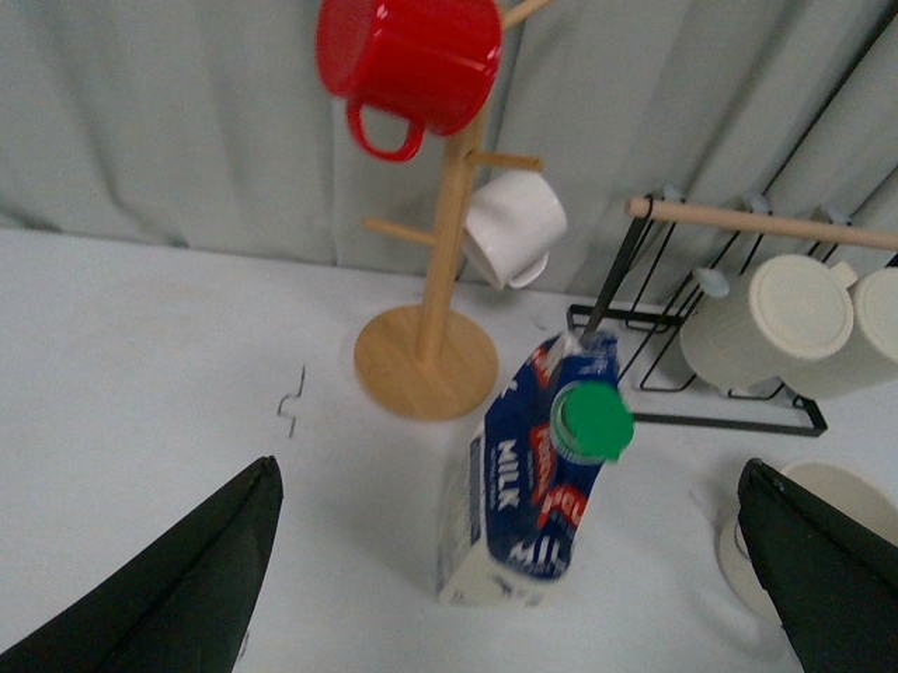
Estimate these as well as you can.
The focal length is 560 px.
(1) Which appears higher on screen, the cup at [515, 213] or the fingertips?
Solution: In the image, the cup at [515, 213] appears higher than the fingertips.
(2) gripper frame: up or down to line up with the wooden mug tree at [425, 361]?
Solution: Move down.
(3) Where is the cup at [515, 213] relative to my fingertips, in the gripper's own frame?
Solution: The TCP reaches the cup at [515, 213] after a tool-frame translation of 0.038 metres right, 0.047 metres down and 0.308 metres forward.
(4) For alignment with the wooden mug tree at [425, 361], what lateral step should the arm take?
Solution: Around 0.028 metres left.
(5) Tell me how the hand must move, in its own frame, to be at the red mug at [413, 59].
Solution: The hand-frame displacement from the fingertips to the red mug at [413, 59] is 0.025 metres left, 0.055 metres up and 0.211 metres forward.
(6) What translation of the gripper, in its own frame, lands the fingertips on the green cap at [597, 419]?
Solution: The gripper should go 0.049 metres right, 0.065 metres down and 0.097 metres forward.
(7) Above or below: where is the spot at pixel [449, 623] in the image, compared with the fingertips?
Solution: The spot at pixel [449, 623] appears below the fingertips in the image.
